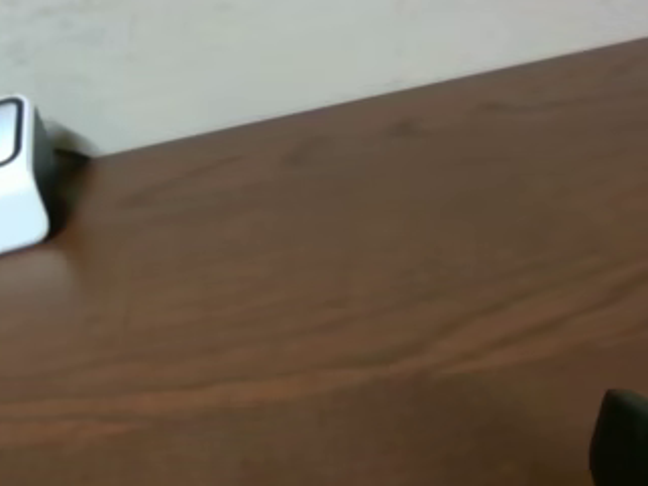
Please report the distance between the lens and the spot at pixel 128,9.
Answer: 52.7 centimetres
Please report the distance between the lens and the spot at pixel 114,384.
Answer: 35.2 centimetres
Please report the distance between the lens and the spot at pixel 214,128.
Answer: 59.9 centimetres
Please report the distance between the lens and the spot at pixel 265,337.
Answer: 36.4 centimetres
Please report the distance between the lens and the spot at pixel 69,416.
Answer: 33.7 centimetres
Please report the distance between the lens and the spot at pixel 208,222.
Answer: 47.6 centimetres
